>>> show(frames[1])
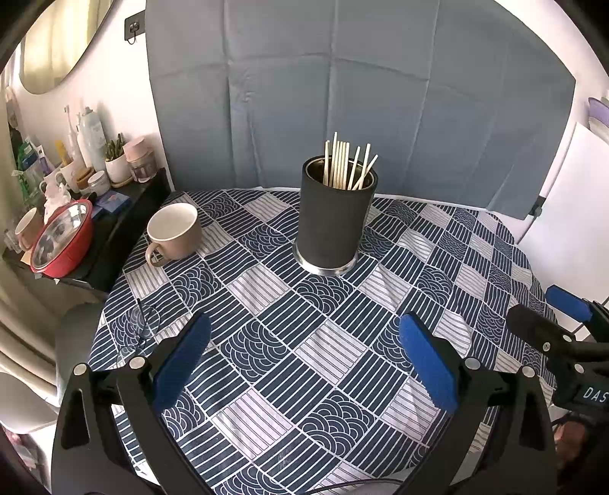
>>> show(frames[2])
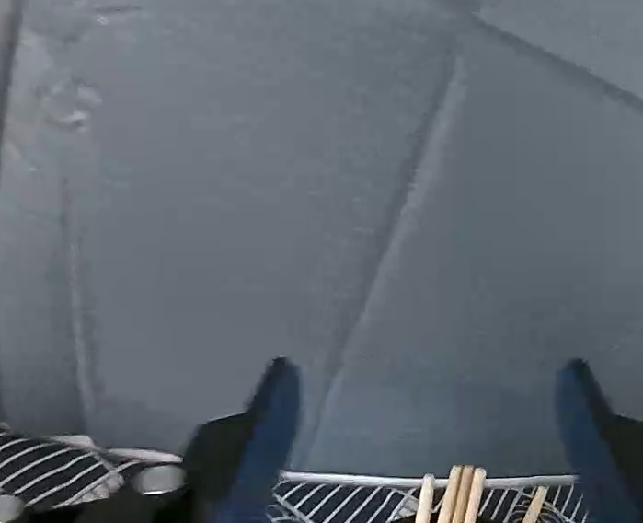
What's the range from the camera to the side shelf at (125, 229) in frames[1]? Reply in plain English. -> From the lens, the side shelf at (125, 229) in frames[1] is about 36.8 cm away.
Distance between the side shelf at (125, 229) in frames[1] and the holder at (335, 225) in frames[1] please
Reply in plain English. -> Measured point to point, the side shelf at (125, 229) in frames[1] and the holder at (335, 225) in frames[1] are 40.3 cm apart.
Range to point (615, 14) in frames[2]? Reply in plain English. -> Point (615, 14) in frames[2] has a depth from the camera of 22.9 cm.
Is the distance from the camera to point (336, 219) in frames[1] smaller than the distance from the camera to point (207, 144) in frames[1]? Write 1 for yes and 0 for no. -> 1
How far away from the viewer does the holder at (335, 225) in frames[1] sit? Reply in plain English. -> The holder at (335, 225) in frames[1] appears at a camera distance of 32.0 cm.
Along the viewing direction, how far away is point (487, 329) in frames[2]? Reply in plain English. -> Looking through the camera, point (487, 329) in frames[2] is about 32.5 cm away.
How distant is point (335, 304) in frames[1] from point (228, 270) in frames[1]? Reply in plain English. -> The estimated distance from point (335, 304) in frames[1] to point (228, 270) in frames[1] is 18.6 cm.
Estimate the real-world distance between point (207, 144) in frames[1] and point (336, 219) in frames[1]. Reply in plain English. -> Point (207, 144) in frames[1] and point (336, 219) in frames[1] sit about 35.7 cm from each other.
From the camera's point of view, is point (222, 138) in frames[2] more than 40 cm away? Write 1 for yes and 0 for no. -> 0
